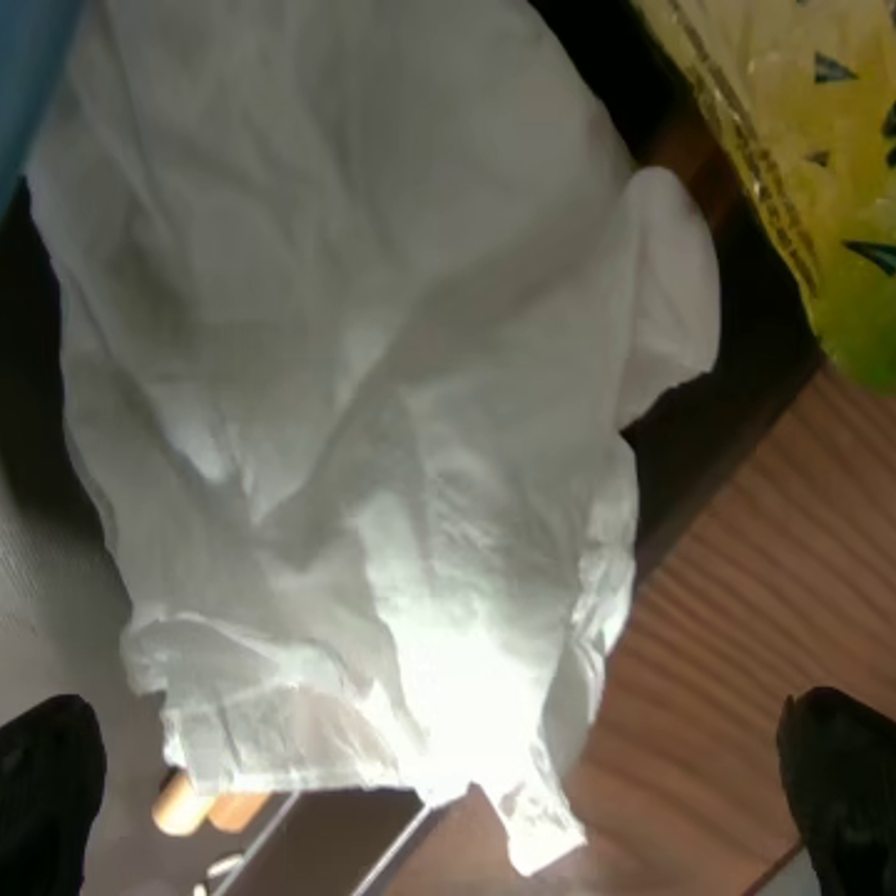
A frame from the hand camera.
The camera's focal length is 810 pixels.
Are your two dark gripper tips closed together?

No, they are apart, on opposite sides of the view.

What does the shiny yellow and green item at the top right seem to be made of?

Thin, glossy plastic

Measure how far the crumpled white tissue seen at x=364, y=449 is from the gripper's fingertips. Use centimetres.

Something like 3.6 centimeters.

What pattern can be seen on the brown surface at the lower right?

Wavy wood-grain lines

